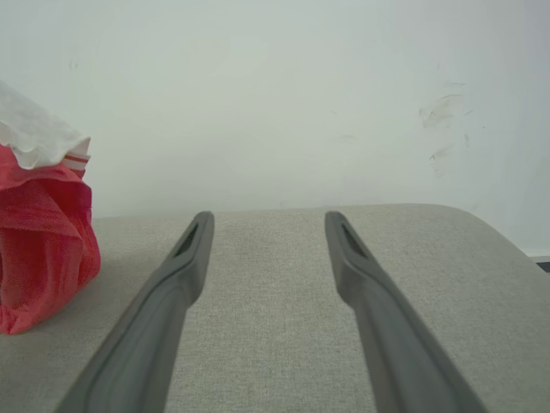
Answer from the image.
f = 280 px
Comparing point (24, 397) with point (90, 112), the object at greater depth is point (90, 112).
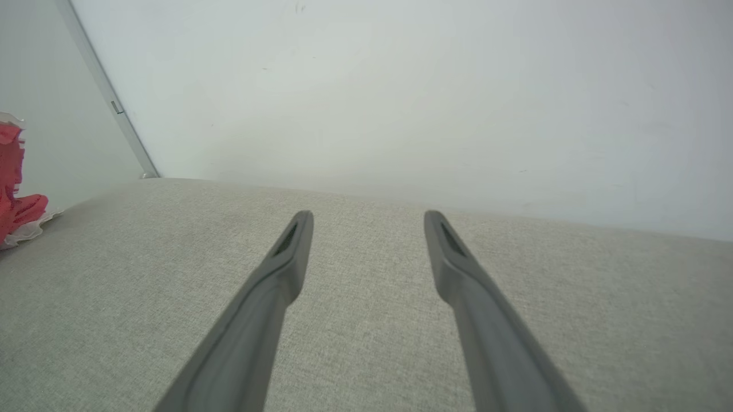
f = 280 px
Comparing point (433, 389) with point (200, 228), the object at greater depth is point (200, 228).
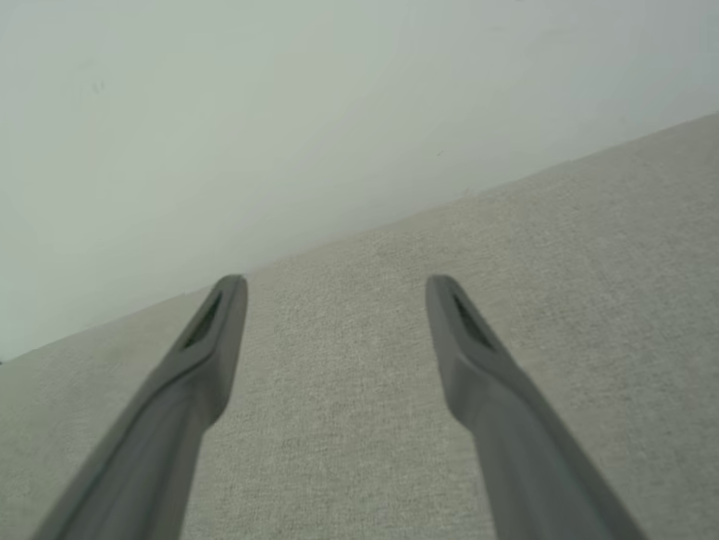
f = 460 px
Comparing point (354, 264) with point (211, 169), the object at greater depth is point (211, 169).
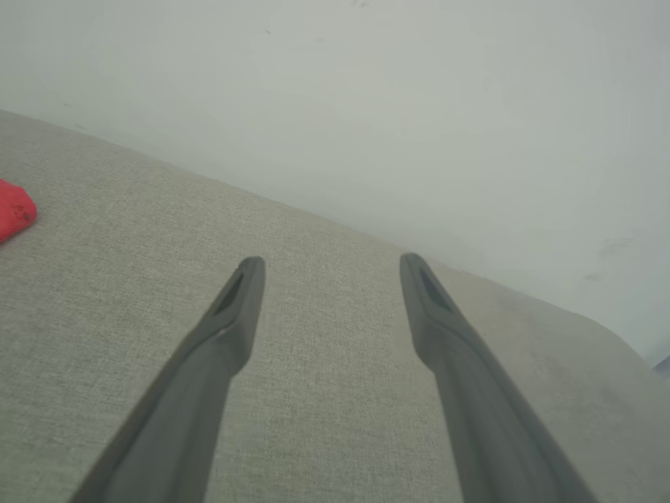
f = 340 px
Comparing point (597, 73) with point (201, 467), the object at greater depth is point (597, 73).
